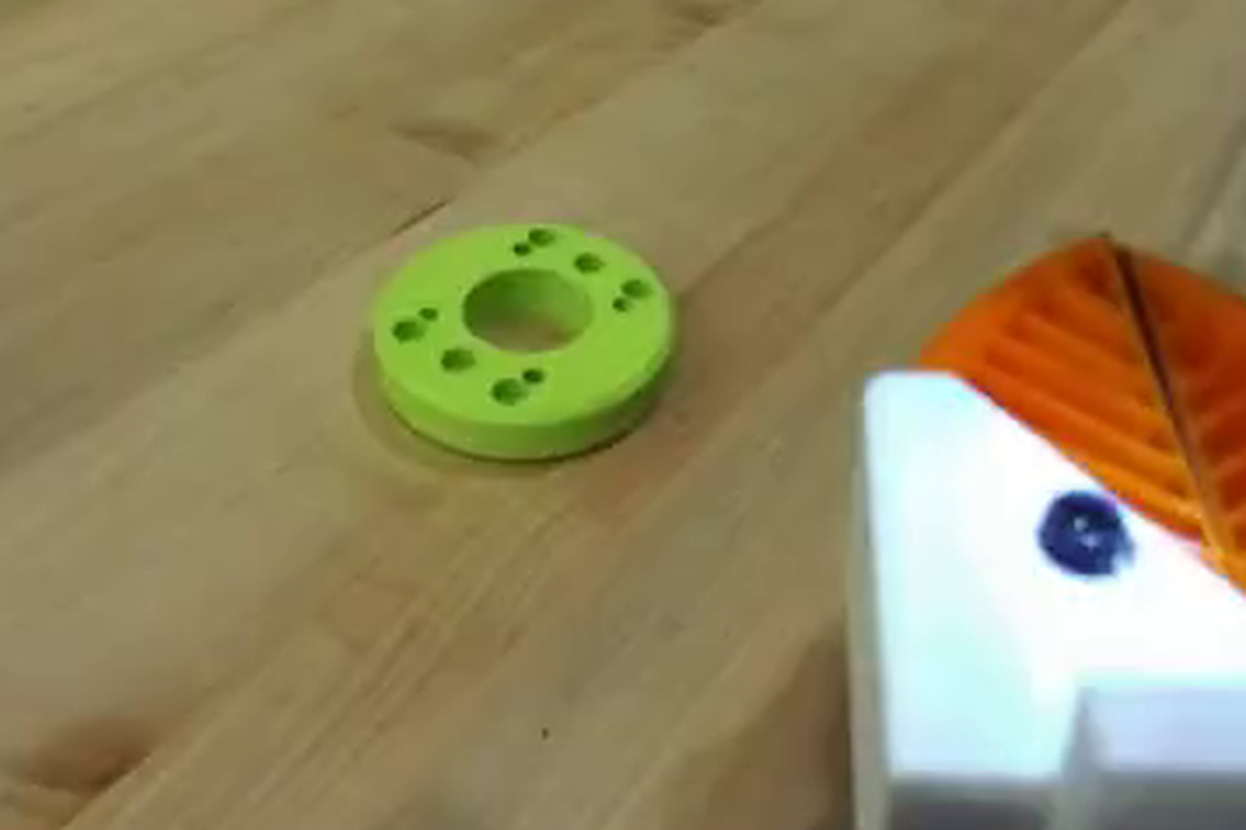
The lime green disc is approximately 9 cm in width.
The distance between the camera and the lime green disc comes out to 40 cm.
